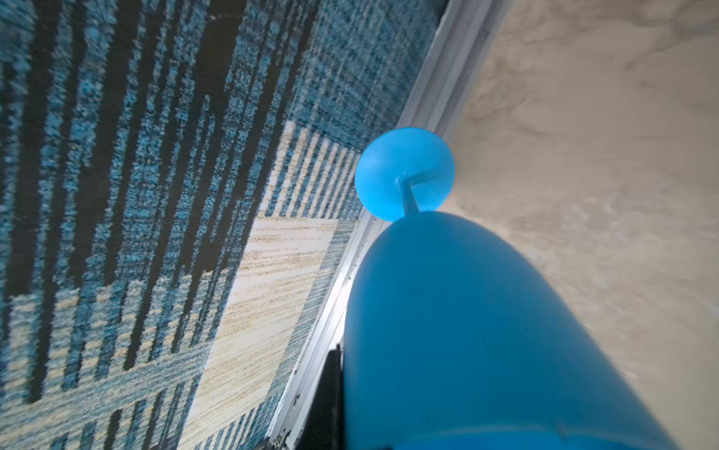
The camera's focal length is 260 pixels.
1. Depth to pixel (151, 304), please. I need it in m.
0.159
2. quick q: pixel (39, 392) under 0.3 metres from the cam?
yes
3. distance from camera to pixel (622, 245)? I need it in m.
0.162
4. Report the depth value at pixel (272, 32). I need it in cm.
14.4
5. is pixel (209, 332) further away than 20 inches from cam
no
